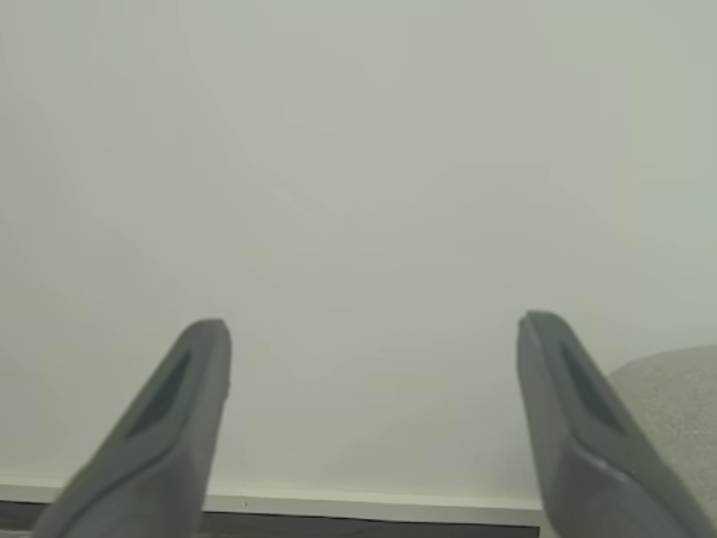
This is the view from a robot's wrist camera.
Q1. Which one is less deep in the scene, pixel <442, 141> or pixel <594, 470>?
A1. Pixel <594, 470> sits closer.

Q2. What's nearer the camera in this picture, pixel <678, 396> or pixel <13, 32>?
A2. Pixel <678, 396> is closer.

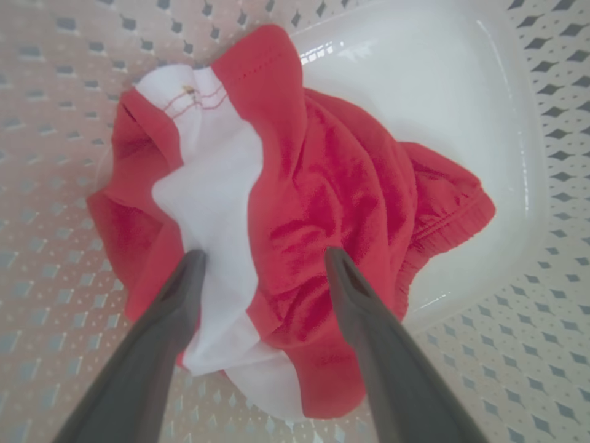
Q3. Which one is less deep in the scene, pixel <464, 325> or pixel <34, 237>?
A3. Pixel <34, 237> sits closer.

